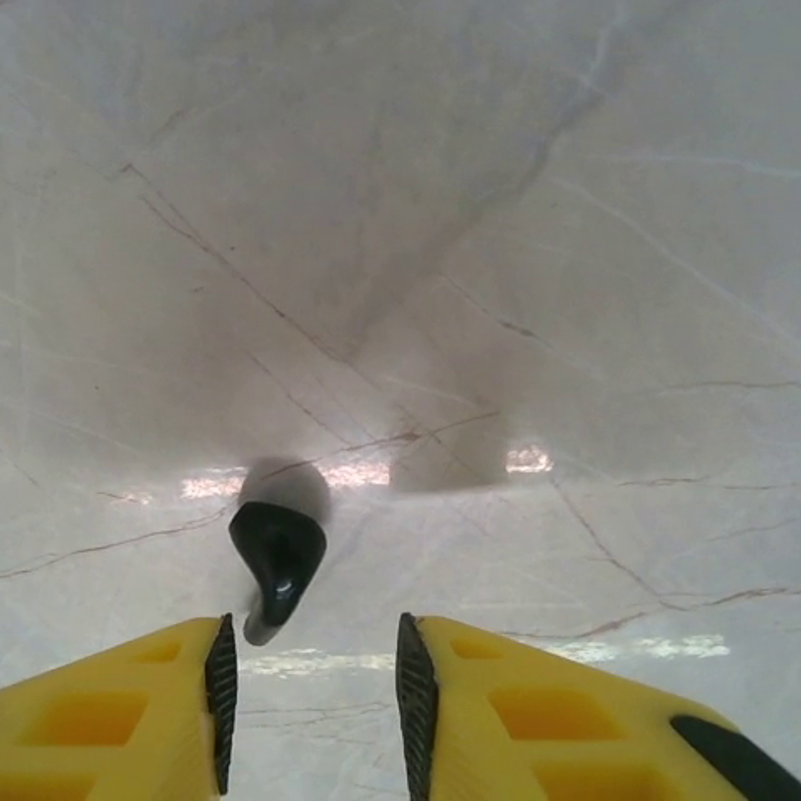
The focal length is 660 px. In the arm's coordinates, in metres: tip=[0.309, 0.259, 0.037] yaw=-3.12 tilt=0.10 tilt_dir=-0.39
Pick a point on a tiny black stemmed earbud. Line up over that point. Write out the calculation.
Tiny black stemmed earbud: pixel (276, 559)
Spot straight below the gripper: (324, 565)
Error right in the picture ≈ -0.008 m
Error up in the picture ≈ 0.003 m
Picture right, in the arm's axes = (cos(yaw), sin(yaw)) = (cos(-3.12), sin(-3.12)) = (-1.000, -0.022)
Picture up, in the arm's axes = (-sin(yaw), cos(yaw)) = (0.022, -1.000)
Move = error right × picture right + error up × picture up = -0.008 × (-1.000, -0.022) + 0.003 × (0.022, -1.000) = (0.008, -0.003) m
Target = tip + move = (0.309, 0.259) + (0.008, -0.003) = (0.317, 0.256) m
Distance to move = √(0.008² + (-0.003)²) = 0.009 m
Already lined up (within 0.02 m)? 0.009 < 0.02, so yes
